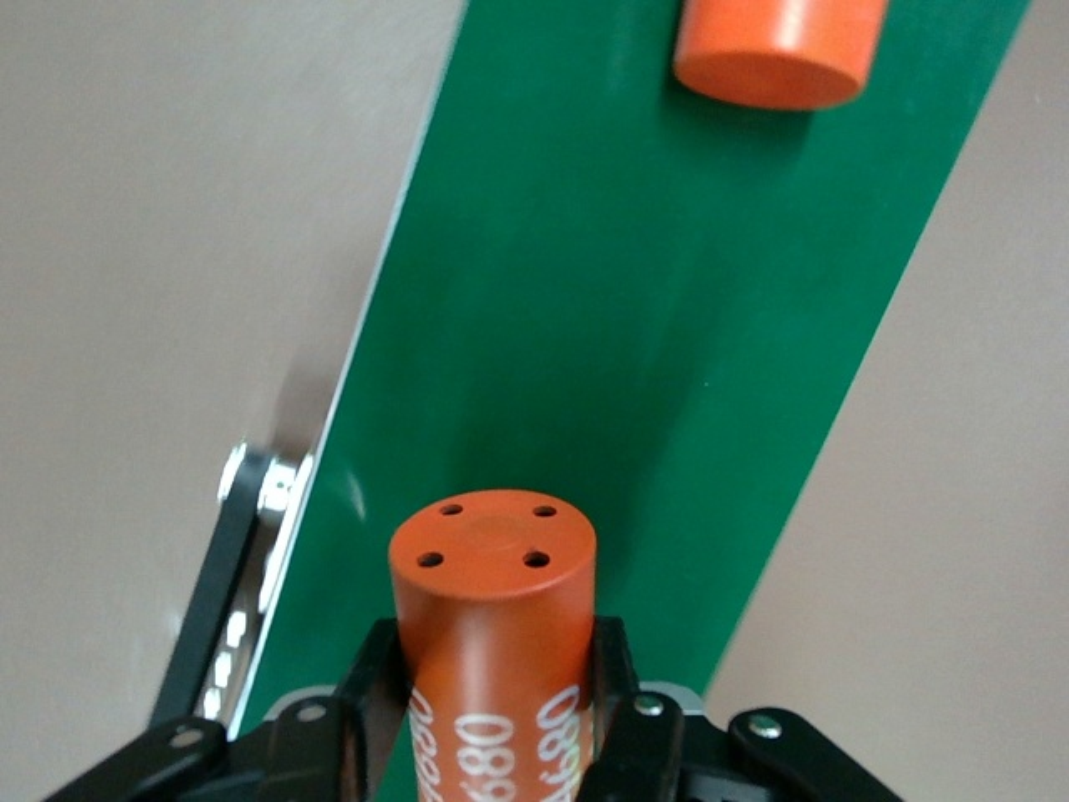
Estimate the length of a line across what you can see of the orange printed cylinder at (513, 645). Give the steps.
Physical span ~ 4.1 cm
Edges: (401, 645), (592, 645)
Apparent span = 592 - 401 = 191 px
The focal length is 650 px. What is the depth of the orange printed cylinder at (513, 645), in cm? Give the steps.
Depth = focal length * physical span / apparent span = 650 * 4.1 / 191 = 14.0 cm
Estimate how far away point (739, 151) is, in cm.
18.0
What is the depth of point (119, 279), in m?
0.225
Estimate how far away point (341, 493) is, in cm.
18.6
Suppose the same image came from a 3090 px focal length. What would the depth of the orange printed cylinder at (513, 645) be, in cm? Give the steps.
Depth = focal length * physical span / apparent span = 3090 * 4.1 / 191 = 66.3 cm
